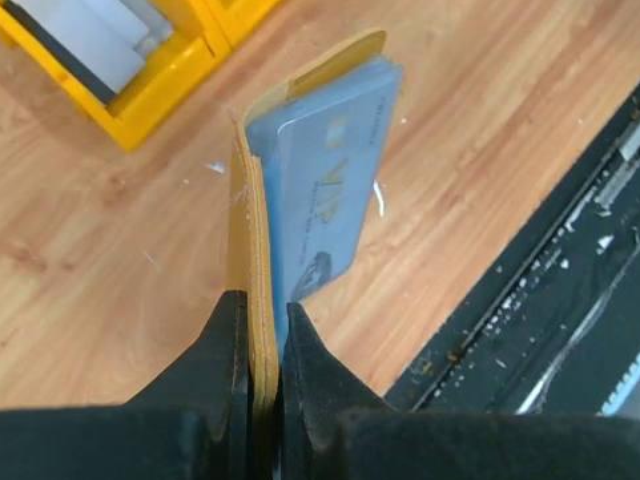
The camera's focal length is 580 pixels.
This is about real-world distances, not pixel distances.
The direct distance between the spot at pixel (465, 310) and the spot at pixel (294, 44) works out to 271 mm.
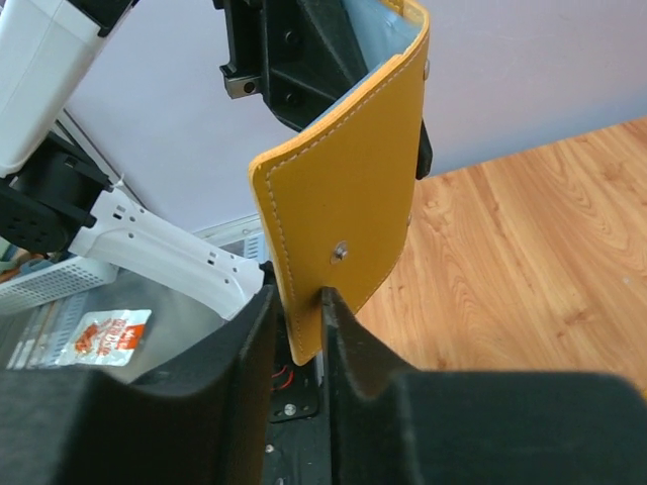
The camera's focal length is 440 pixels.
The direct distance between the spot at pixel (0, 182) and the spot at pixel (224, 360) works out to 365 mm.
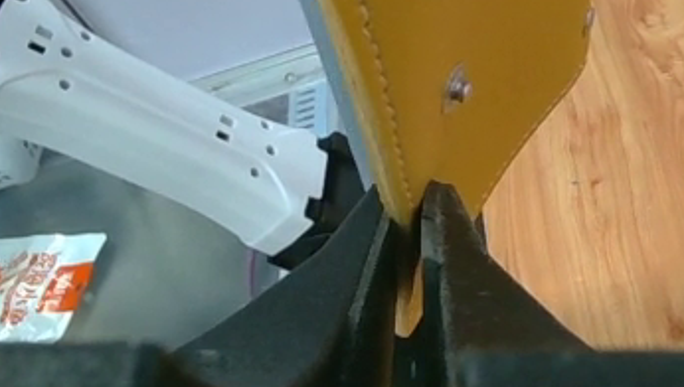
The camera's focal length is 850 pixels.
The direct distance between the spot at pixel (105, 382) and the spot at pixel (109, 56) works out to 441 mm.
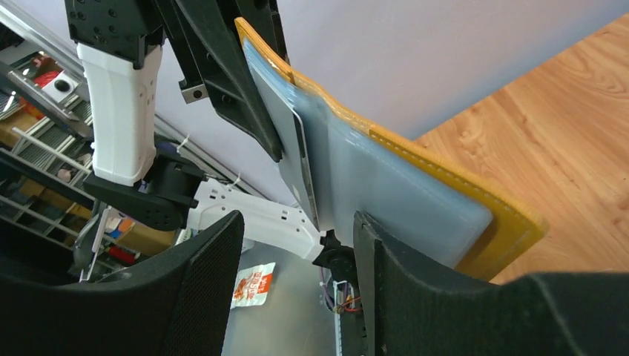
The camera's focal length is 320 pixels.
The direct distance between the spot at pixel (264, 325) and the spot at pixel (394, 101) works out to 550 mm.
